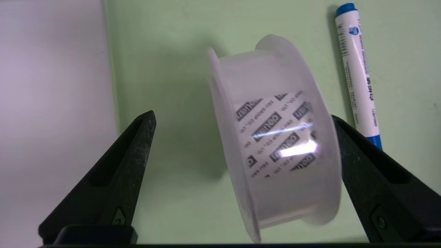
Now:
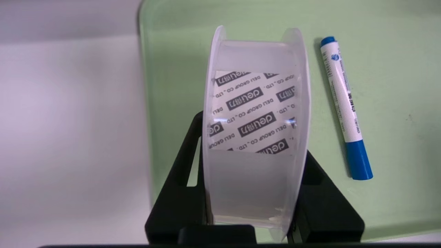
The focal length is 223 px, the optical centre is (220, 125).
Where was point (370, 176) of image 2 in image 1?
hidden
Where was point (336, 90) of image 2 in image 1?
[352, 73]
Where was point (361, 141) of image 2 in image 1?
[378, 135]
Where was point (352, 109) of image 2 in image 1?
[370, 98]
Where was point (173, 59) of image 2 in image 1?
[149, 30]
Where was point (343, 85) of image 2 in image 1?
[362, 68]
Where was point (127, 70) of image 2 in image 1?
[92, 44]
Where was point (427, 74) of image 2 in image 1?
out of view
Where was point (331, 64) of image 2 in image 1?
[348, 39]
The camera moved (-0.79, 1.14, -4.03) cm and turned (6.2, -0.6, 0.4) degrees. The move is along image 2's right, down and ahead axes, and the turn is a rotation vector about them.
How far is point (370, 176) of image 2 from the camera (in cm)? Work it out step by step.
In image 1: hidden, so can't triangulate
Estimated depth ≈ 21.3 cm
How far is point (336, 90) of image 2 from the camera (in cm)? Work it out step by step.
In image 1: (352, 73)
Lens distortion: small
Corrected for the turn = (352, 73) rotated by (-6.2, 0.6, -0.4) degrees = (352, 97)
Parallax in x = 352 - 336 = 16 px
Pixels from centre = 352 - 220 = 132 px
Depth = (focal length × move right - pixels from centre × move ahead) / parallax = (223 × (-0.79) - 132 × (-4.03)) / 16 = (-176.17 - (-531.96)) / 16 = 355.79 / 16 = 22.2 cm
